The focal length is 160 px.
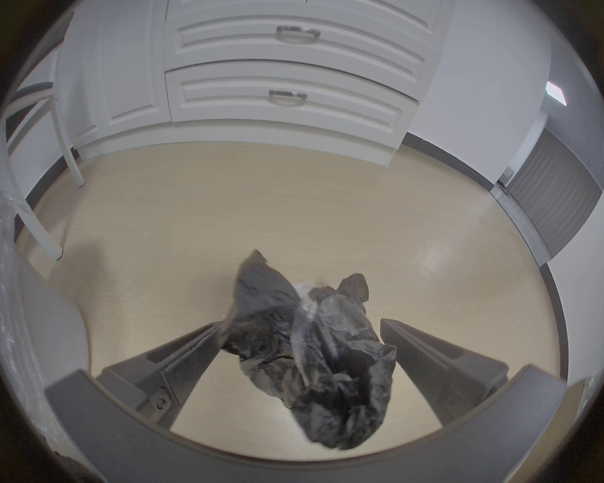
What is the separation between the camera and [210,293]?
0.643ft

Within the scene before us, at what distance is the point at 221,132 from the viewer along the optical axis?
0.46m

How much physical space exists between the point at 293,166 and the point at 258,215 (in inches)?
8.46

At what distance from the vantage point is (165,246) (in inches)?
8.75

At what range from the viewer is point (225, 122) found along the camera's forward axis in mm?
429

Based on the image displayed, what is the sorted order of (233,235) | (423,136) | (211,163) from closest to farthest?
(233,235), (211,163), (423,136)

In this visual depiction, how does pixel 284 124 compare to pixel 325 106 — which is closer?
pixel 325 106

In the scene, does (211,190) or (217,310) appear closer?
(217,310)

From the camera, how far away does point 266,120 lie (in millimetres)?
433

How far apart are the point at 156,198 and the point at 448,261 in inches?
27.16

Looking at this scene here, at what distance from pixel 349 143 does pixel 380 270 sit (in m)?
0.44

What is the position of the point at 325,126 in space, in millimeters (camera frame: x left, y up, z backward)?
(-73, 359, -441)

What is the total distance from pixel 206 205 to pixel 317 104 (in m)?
0.41

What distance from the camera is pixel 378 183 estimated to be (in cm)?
45.7

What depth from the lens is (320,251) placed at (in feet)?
0.88

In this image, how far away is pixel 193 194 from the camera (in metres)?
0.30

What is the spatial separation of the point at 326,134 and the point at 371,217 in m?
0.33

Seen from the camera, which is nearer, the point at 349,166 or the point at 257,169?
the point at 257,169

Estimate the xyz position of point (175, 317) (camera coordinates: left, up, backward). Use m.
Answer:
(0.164, -0.098, -0.167)

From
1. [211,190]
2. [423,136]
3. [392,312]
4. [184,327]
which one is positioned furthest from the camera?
[423,136]

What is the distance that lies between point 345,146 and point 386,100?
0.660 feet

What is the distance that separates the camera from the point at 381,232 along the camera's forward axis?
320 mm

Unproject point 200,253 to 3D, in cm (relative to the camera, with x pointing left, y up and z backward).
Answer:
(15.7, -1.8, -22.8)
